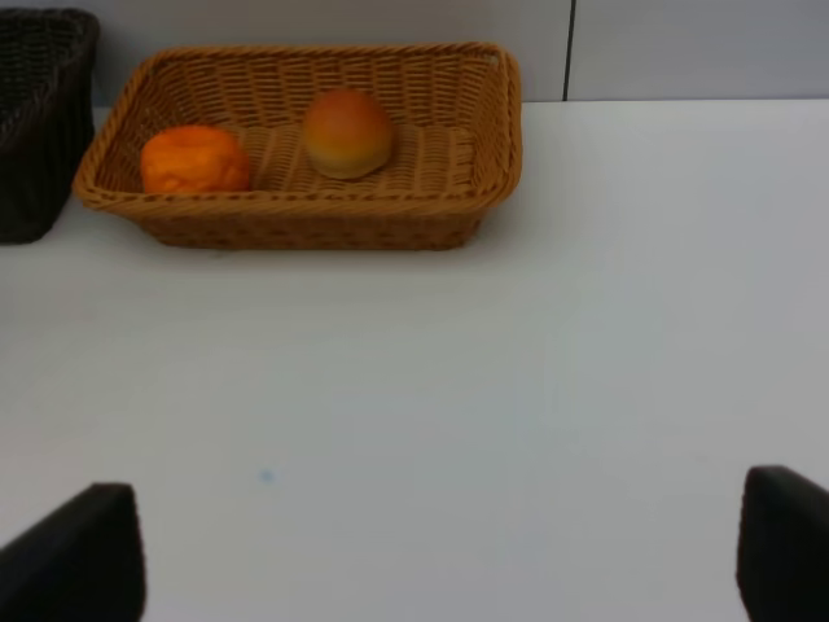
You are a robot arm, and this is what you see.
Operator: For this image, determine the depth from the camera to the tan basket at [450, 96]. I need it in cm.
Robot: 61.7 cm
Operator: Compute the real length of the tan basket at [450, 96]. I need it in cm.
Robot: 28.9 cm
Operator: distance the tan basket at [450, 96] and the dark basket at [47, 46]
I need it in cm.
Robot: 31.6 cm
